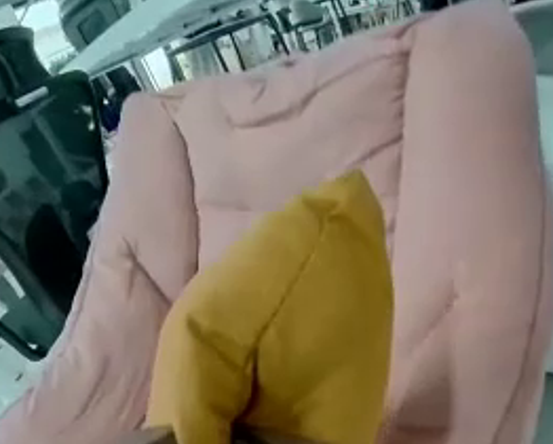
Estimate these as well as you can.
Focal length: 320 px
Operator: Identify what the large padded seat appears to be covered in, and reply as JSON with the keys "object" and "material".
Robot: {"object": "large padded seat", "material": "fabric"}
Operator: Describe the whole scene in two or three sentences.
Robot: A mustard-yellow cushion rests on a padded pink chair that fills most of the view. A dark, glossy object stands to the left of the chair. The background is bright and cluttered, with a pale tabletop and thin metal frames near the top.
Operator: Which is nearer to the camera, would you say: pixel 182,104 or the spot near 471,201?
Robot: The spot near 471,201 is closer to the camera.
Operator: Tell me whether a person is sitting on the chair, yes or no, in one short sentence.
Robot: No, nobody is sitting on the chair.
